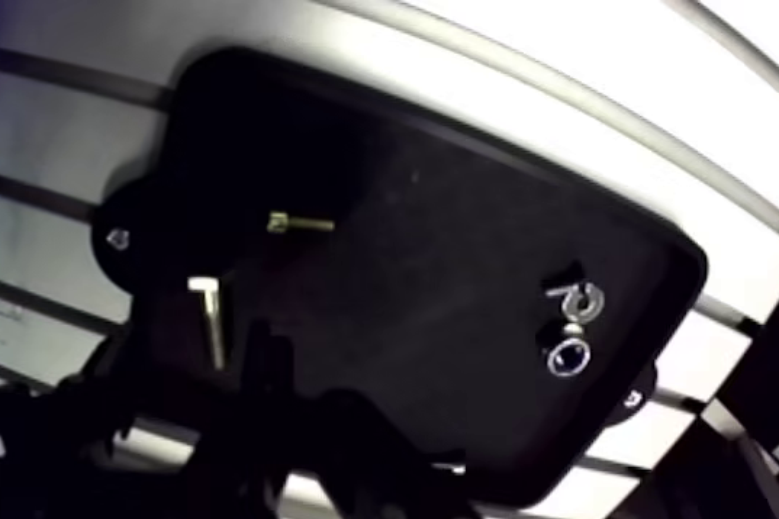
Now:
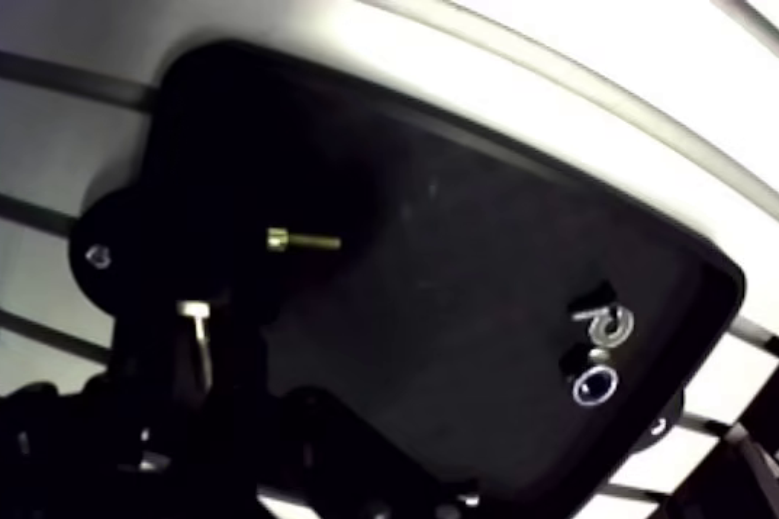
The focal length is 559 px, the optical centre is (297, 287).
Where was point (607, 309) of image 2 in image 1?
[576, 286]
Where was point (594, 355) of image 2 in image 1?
[567, 329]
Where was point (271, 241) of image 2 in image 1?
[273, 223]
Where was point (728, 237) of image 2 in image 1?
[693, 221]
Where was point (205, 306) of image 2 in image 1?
[214, 281]
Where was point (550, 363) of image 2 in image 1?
[526, 336]
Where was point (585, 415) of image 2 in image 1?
[560, 386]
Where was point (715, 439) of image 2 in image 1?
[692, 416]
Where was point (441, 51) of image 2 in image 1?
[422, 56]
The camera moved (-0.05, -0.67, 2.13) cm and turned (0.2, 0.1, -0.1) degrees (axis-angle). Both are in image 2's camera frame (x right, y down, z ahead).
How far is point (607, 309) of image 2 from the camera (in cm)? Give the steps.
Match in image 1: (576, 286)
Lens distortion: too large to triangulate
Depth by eye ~ 16.3 cm
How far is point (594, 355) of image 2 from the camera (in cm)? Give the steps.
Match in image 1: (567, 329)
Lens distortion: too large to triangulate
Depth by eye ~ 17.3 cm
